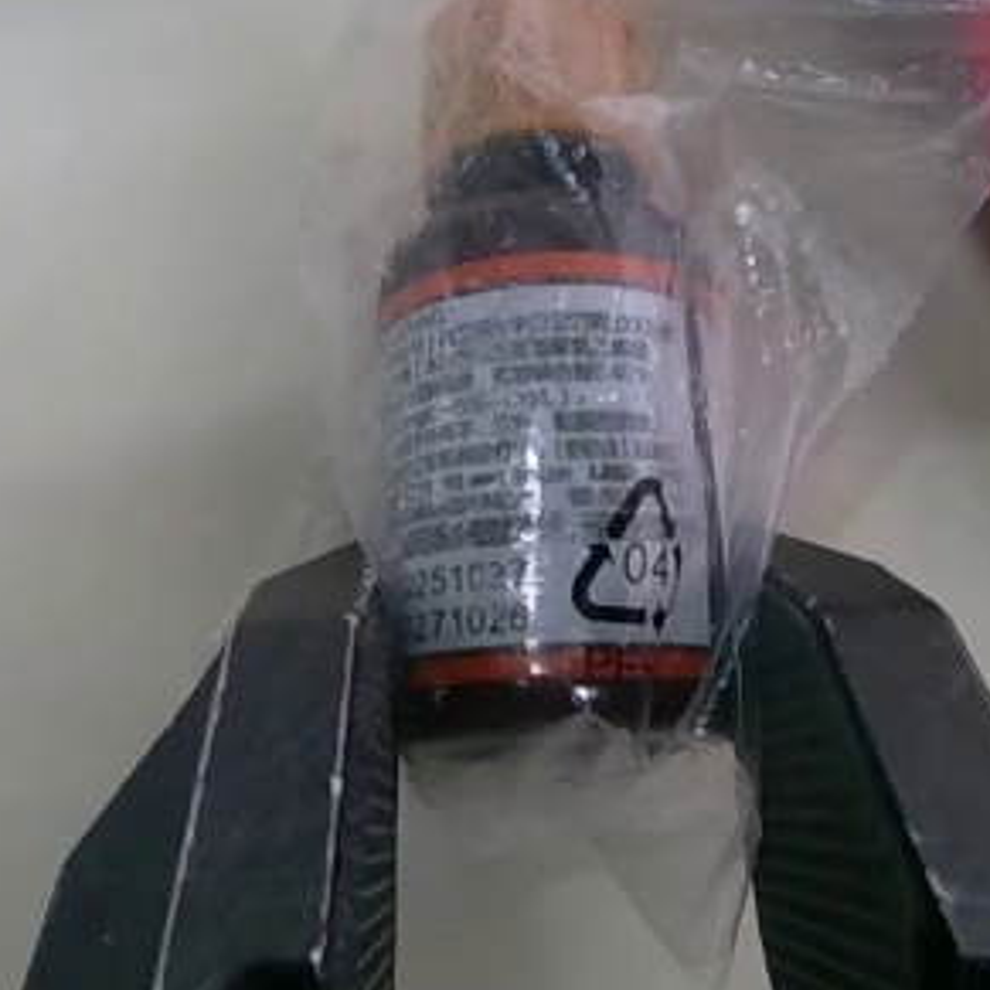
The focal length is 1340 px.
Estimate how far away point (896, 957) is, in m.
0.062
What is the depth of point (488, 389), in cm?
8.5
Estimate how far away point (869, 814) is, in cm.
6.5
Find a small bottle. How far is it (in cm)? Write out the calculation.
Position in the image: (556, 576)
Endpoints: (387, 363), (703, 354)
Apparent span = sqrt((703 - 387)**2 + (363 - 354)**2) = 316 px
Actual span ~ 2.1 cm
Depth = focal length * actual span / apparent span = 1340 * 2.1 / 316 = 8.9 cm
